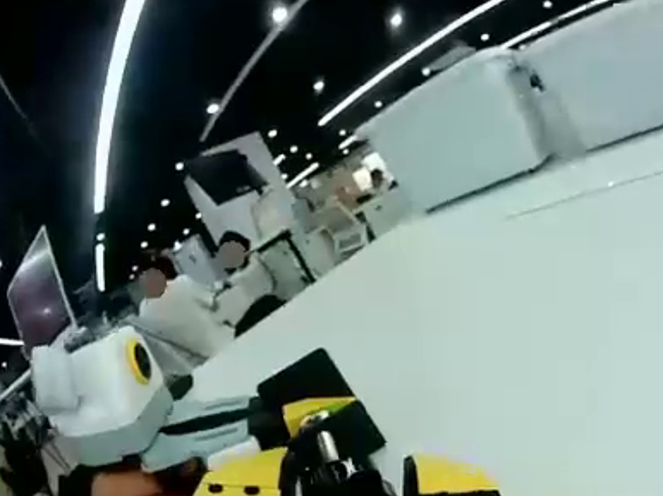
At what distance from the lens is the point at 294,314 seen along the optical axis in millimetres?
615

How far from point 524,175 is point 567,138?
14.2cm

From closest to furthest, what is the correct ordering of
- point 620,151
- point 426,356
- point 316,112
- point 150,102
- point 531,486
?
point 531,486
point 426,356
point 620,151
point 150,102
point 316,112

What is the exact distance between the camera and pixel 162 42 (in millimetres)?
2623

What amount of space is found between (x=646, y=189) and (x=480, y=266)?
0.212 meters

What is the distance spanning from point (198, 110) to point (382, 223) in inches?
104.92

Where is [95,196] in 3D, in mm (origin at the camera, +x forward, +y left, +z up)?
(3691, 2864, 681)

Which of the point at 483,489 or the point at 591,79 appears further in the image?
the point at 591,79

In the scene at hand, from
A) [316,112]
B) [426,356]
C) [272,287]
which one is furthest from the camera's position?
[316,112]

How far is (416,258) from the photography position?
0.535m

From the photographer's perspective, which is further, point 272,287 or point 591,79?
point 272,287

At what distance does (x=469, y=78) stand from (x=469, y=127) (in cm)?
11.4

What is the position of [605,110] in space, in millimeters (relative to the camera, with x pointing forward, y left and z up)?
(504, -508, 276)

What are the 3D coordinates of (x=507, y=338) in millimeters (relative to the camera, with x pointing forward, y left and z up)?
(203, -110, -56)

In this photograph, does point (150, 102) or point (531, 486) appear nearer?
point (531, 486)

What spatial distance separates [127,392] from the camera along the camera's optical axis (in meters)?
0.160

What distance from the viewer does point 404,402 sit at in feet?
0.656

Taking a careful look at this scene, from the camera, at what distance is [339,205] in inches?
138.16

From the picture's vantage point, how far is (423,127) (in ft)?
2.556

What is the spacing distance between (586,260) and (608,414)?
0.165m

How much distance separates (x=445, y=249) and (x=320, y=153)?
194.10 inches

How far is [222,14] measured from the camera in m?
2.685

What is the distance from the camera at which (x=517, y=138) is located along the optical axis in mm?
661
